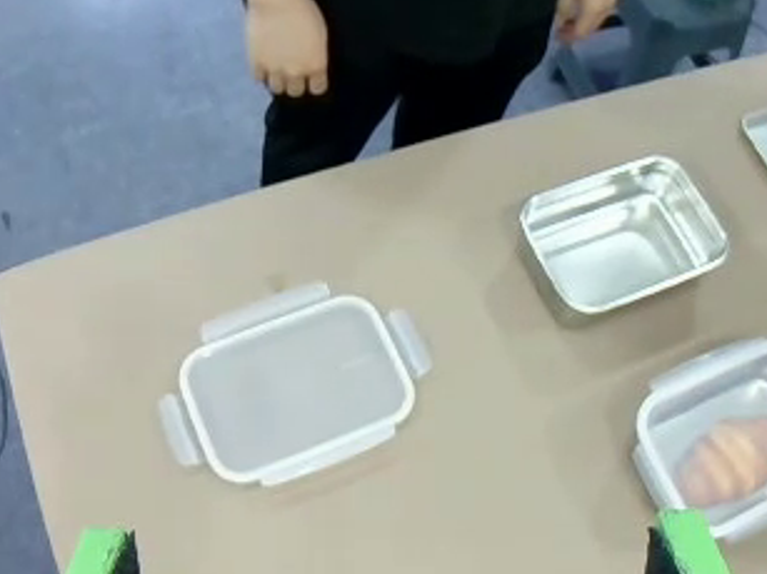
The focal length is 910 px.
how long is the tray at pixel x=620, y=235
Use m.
Approximately 0.179 meters
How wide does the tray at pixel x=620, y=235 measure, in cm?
Approximately 12.5 centimeters
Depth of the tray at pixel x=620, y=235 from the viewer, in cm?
Approximately 88.3 centimeters
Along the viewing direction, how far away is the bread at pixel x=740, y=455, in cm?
Approximately 74.4 centimeters
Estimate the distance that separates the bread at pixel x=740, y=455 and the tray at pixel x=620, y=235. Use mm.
Approximately 254 millimeters
